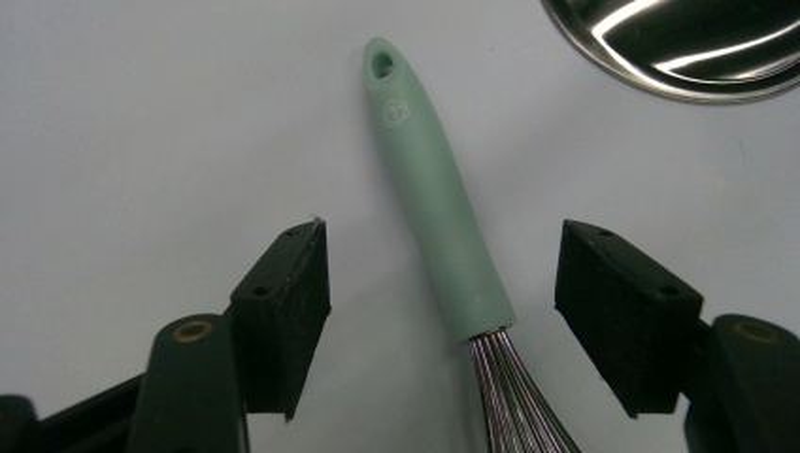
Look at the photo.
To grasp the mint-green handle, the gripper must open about two centimetres.
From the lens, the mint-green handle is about fifteen centimetres away.
